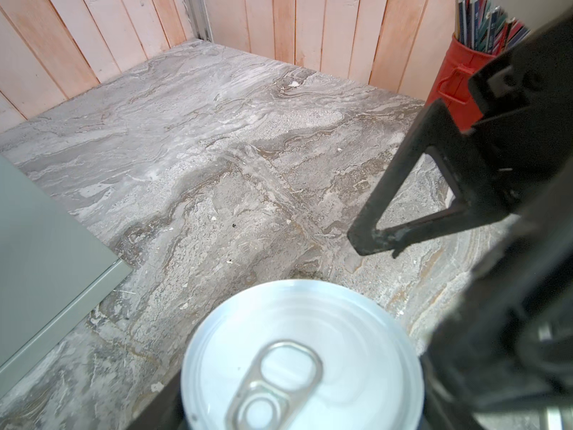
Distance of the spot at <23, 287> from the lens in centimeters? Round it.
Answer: Depth: 18 cm.
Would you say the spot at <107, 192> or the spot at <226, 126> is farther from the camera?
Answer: That's the spot at <226, 126>.
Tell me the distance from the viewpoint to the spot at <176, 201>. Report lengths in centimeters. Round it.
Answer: Looks like 30 cm.
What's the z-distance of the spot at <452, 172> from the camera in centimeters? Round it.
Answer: Depth: 12 cm.
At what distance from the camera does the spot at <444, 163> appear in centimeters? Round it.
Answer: It's 12 cm away.
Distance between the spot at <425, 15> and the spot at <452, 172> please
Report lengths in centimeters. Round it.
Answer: approx 46 cm
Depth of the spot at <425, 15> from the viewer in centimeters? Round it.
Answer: 42 cm from the camera.
